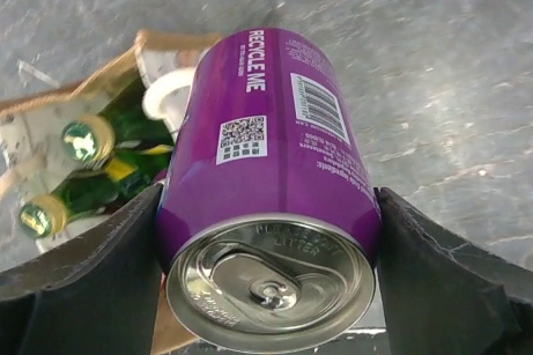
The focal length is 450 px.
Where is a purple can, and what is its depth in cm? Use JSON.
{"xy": [268, 133], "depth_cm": 11.5}
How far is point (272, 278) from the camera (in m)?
0.112
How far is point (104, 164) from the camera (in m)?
0.342
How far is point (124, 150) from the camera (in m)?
0.351
